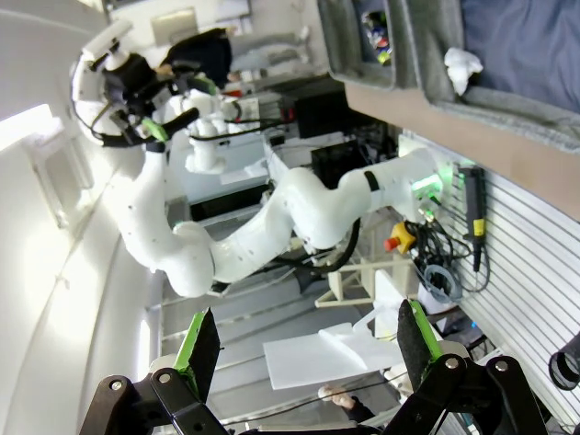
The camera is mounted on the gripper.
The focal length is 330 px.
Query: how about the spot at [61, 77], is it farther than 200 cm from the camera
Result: Yes
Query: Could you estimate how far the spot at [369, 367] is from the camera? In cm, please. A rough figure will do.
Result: 78 cm
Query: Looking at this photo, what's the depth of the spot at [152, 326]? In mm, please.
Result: 3336 mm
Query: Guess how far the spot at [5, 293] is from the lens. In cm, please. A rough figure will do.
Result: 133 cm
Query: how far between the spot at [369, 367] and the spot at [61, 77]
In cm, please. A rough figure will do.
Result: 349 cm
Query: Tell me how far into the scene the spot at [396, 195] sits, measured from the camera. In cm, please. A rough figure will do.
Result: 81 cm
